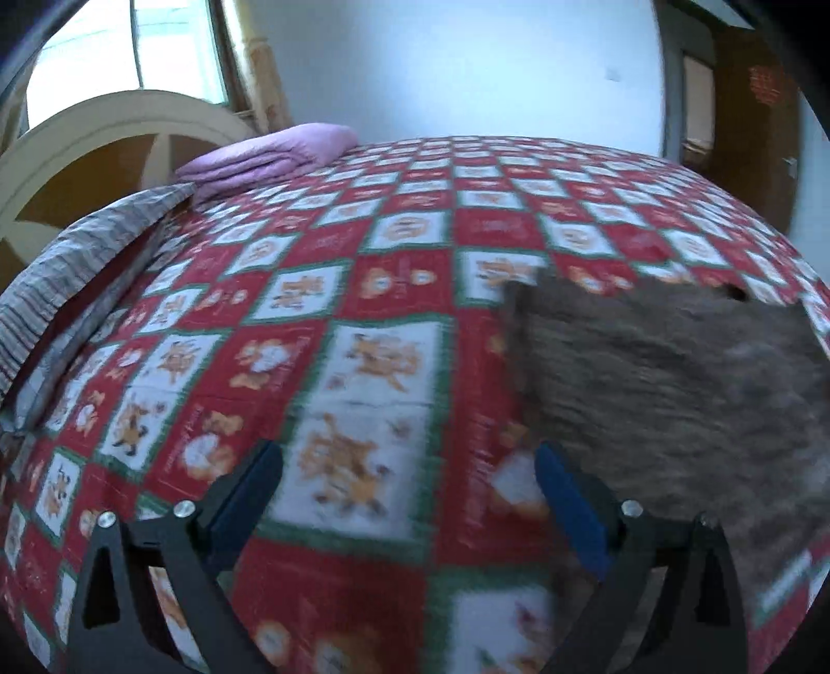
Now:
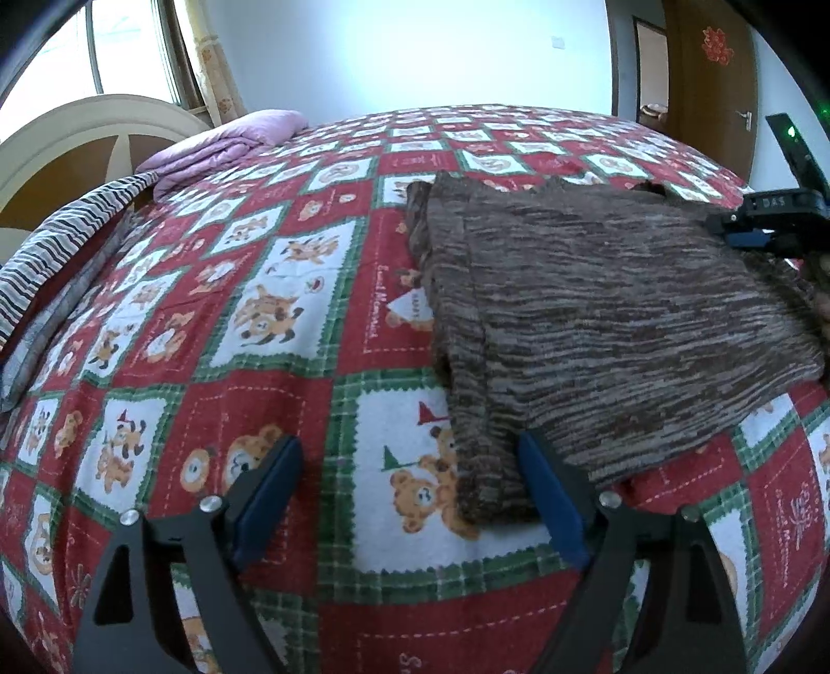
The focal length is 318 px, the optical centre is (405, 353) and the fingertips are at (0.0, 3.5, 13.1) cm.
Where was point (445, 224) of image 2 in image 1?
[555, 365]
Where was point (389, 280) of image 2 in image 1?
[490, 440]
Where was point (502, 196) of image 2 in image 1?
[608, 316]
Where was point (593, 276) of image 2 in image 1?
[692, 442]
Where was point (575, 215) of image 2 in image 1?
[682, 355]
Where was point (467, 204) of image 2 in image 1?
[572, 328]
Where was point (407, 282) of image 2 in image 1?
[511, 444]
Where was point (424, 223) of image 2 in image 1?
[529, 354]
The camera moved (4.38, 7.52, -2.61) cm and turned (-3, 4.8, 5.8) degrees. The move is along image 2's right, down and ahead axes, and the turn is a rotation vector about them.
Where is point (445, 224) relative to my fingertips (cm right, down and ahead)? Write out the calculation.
Match in image 1: (555, 365)
Lens distortion: too large to triangulate
Depth by eye: about 20.1 cm
Right of the camera: about 2.7 cm
Down from the camera: about -8.7 cm
Offset = (right, down, depth) - fingertips = (2.7, -8.7, 20.1) - (0.0, 3.5, 13.1) = (2.7, -12.2, 7.0) cm
Between the fingers? no
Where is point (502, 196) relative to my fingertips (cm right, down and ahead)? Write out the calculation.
Match in image 1: (608, 316)
Lens distortion: too large to triangulate
Depth by eye: about 22.4 cm
Right of the camera: about 7.8 cm
Down from the camera: about -12.6 cm
Offset = (right, down, depth) - fingertips = (7.8, -12.6, 22.4) - (0.0, 3.5, 13.1) = (7.8, -16.1, 9.3) cm
Between the fingers? no
